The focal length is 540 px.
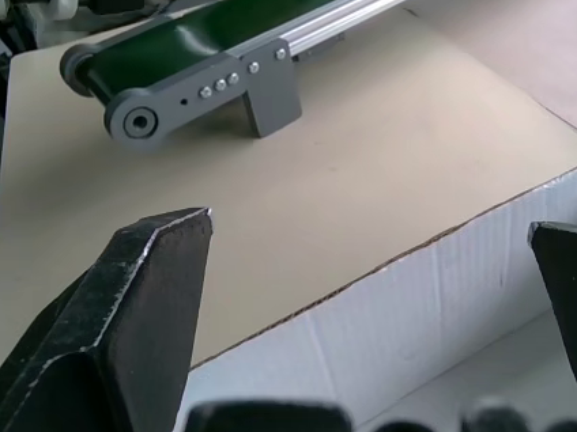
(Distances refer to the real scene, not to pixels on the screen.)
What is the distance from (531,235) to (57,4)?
0.30 meters

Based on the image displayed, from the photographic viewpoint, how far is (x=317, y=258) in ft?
1.04

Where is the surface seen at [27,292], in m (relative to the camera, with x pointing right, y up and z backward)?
(-0.158, -0.047, -0.343)

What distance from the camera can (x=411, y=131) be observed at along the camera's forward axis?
38.8 centimetres

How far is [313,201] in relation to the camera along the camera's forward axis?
35.3cm

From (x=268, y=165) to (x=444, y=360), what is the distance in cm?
19.3

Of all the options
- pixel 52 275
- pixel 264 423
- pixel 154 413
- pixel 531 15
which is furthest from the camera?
pixel 531 15

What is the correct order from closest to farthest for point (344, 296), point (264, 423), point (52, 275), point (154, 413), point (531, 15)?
point (264, 423) → point (154, 413) → point (344, 296) → point (52, 275) → point (531, 15)

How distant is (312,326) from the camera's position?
7.46 inches

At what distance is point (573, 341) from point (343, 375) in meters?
0.14

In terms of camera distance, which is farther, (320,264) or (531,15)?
(531,15)

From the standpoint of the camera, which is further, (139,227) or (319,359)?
(319,359)

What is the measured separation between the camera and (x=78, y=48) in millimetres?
354

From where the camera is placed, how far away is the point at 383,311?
0.20 metres

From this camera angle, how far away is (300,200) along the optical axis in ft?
1.17

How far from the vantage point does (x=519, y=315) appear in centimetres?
25.5

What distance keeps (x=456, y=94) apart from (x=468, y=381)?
241 millimetres

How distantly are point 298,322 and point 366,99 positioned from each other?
278 millimetres

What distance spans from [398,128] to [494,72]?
0.11 metres

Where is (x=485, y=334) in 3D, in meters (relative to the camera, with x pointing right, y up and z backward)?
(0.095, -0.057, -0.252)

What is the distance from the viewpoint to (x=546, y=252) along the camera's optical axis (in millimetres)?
95

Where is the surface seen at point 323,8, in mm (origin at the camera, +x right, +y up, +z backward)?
(26, 154, -395)

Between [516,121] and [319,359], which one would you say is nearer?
[319,359]
